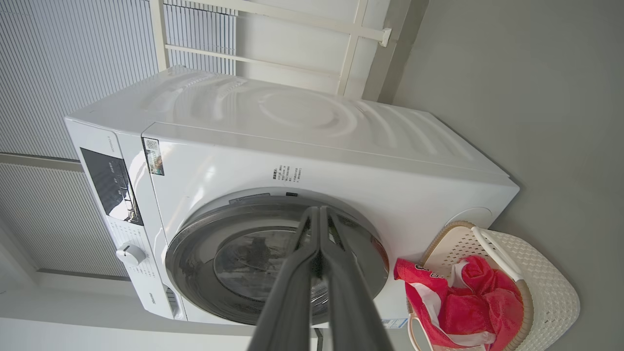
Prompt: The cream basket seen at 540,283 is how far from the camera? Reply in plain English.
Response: Maybe 32.9 centimeters.

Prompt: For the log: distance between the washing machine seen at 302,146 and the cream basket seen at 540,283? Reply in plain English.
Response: 41.7 centimeters

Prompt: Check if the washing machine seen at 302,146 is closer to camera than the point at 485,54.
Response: yes

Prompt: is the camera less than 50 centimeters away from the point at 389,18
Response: no

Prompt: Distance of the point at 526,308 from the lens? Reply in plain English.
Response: It's 29.8 centimeters away.

